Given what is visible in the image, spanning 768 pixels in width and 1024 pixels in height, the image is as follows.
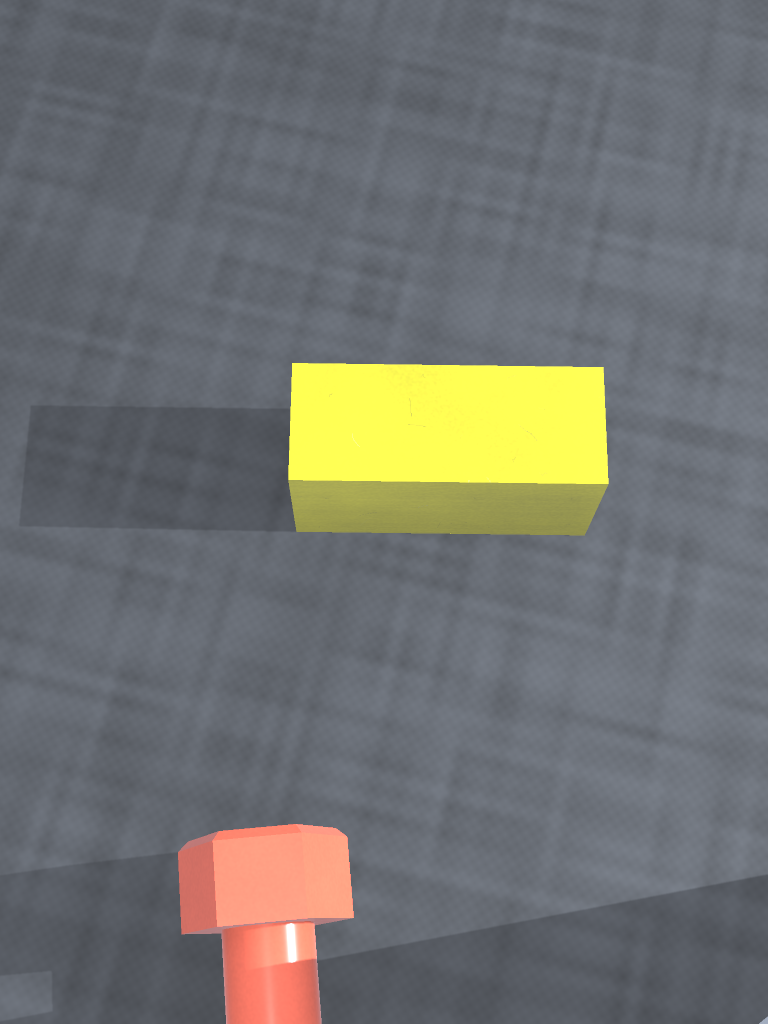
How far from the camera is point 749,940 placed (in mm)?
312

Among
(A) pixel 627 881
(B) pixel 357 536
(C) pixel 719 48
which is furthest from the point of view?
(C) pixel 719 48

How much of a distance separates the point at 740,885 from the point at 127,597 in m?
0.154

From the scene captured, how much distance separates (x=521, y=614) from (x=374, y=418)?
61 millimetres

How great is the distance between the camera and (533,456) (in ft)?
1.016

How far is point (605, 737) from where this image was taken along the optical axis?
1.071 ft

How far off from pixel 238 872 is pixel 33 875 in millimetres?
57

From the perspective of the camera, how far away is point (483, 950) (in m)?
0.311

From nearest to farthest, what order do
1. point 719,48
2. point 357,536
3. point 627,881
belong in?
1. point 627,881
2. point 357,536
3. point 719,48

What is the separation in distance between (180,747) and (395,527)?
0.071m

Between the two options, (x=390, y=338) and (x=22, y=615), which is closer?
(x=22, y=615)

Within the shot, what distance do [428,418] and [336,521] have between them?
1.48 inches

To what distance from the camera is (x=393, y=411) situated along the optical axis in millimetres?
313

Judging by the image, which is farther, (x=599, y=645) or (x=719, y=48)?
(x=719, y=48)

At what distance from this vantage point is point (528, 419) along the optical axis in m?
0.312

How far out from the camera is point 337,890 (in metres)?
0.295

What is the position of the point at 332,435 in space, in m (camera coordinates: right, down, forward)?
(-0.011, -0.017, 0.311)

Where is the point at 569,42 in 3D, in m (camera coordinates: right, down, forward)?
(0.050, -0.128, 0.387)

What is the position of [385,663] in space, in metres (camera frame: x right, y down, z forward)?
(0.000, 0.035, 0.331)

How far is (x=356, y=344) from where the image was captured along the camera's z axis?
0.358 m

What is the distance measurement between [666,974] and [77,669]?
5.85 inches

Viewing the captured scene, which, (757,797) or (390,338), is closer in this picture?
(757,797)

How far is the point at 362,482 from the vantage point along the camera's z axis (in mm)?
308
